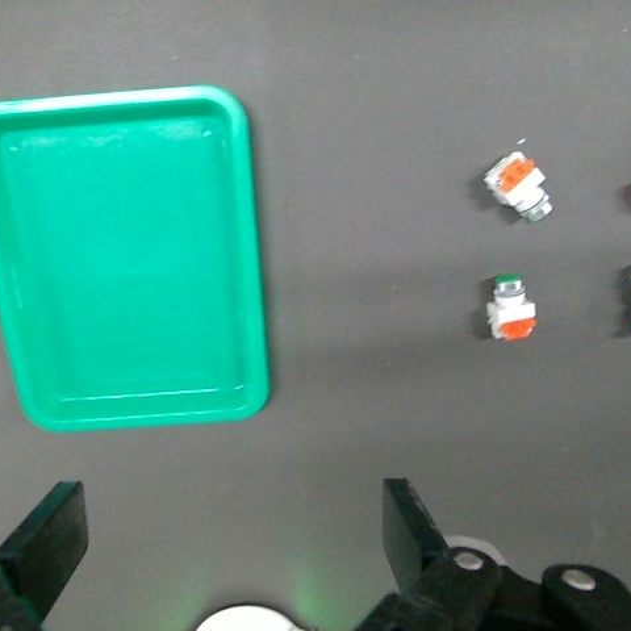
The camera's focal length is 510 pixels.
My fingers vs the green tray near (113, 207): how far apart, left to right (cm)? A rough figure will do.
Compared with the fingertips, the green tray near (113, 207) sits off to the side by 14 centimeters to the left.
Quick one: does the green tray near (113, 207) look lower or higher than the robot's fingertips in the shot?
The green tray near (113, 207) is higher in the shot.
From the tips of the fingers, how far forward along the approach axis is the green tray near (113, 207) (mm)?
Counting only the direction the gripper points, the green tray near (113, 207) is ahead of the jaw tips by 354 millimeters.
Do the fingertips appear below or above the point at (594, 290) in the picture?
The fingertips appear below the point at (594, 290) in the picture.
